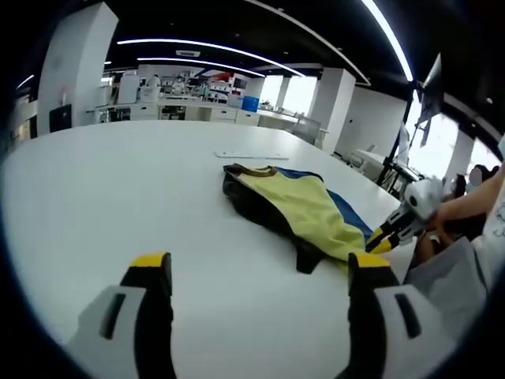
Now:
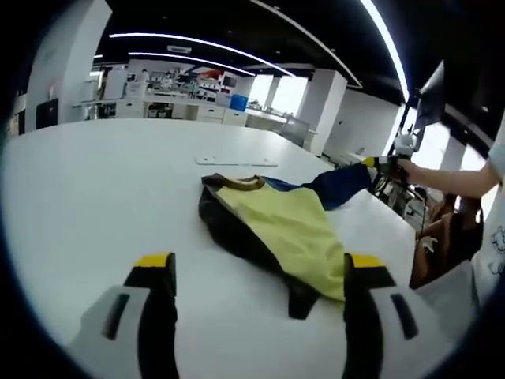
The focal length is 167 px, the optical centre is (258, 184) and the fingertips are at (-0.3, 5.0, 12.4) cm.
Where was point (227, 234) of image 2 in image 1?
[246, 207]
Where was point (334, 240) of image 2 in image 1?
[334, 212]
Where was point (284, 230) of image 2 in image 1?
[294, 206]
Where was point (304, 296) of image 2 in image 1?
[310, 253]
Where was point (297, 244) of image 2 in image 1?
[304, 215]
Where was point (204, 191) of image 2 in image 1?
[227, 176]
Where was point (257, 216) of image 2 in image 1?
[272, 196]
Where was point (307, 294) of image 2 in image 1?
[313, 252]
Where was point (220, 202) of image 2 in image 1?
[241, 183]
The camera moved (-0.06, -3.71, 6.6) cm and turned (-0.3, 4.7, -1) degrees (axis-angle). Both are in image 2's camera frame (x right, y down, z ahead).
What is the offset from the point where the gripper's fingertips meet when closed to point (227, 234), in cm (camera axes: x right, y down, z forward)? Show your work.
Match in image 1: (246, 207)
Lens distortion: too large to triangulate
Depth ≈ 23.8 cm
Right of the camera ≈ -4.6 cm
Down from the camera ≈ 7.5 cm
Offset = (right, down, depth) - fingertips = (-4.6, 7.5, 23.8) - (-0.3, 5.0, 12.4) = (-4.3, 2.5, 11.4) cm
Between the fingers? no
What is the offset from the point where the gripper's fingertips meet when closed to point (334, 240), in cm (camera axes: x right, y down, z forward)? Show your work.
Match in image 1: (334, 212)
Lens distortion: too large to triangulate
Depth ≈ 24.7 cm
Right of the camera ≈ 12.6 cm
Down from the camera ≈ 9.3 cm
Offset = (right, down, depth) - fingertips = (12.6, 9.3, 24.7) - (-0.3, 5.0, 12.4) = (12.9, 4.3, 12.3) cm
Between the fingers? no
